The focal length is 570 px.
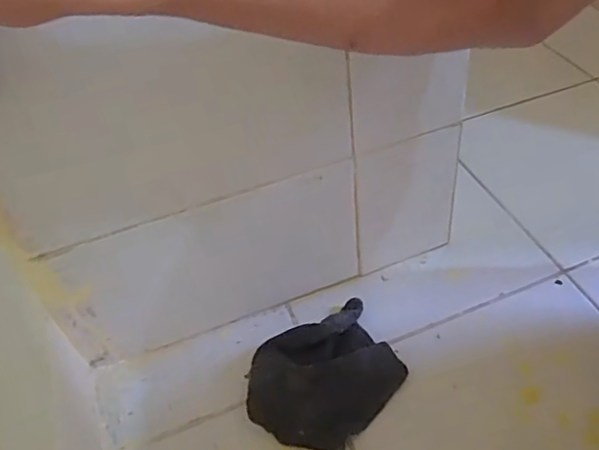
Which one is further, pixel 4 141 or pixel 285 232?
pixel 285 232

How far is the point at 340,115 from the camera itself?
19.17 inches

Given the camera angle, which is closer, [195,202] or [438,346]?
[195,202]

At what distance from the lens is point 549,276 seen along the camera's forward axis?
24.31 inches

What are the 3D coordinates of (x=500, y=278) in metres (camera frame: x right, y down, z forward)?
(0.225, 0.060, 0.622)

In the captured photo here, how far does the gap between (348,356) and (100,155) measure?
0.975 ft

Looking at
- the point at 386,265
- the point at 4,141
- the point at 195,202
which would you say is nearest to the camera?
the point at 4,141

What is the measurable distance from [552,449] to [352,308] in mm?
230

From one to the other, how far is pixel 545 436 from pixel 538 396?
3.8cm

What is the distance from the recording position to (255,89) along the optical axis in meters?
0.440

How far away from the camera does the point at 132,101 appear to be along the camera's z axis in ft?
1.360

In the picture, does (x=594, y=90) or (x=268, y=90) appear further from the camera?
(x=594, y=90)

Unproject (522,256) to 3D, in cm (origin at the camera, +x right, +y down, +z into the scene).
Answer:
(25.7, 3.6, 63.9)

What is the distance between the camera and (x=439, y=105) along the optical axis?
1.691ft

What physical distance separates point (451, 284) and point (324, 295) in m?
0.142

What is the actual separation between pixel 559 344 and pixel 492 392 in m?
0.092

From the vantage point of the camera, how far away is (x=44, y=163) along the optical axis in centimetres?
42.5

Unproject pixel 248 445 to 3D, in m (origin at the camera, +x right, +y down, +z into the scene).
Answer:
(-0.046, 0.204, 0.528)

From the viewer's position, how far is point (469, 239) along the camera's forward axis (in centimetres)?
66.0

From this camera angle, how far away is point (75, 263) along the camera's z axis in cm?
49.3

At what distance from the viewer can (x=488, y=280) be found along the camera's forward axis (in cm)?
62.2

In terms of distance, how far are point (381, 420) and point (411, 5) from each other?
1.199ft

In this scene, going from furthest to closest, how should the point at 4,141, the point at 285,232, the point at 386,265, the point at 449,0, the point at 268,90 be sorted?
the point at 386,265 → the point at 285,232 → the point at 268,90 → the point at 4,141 → the point at 449,0
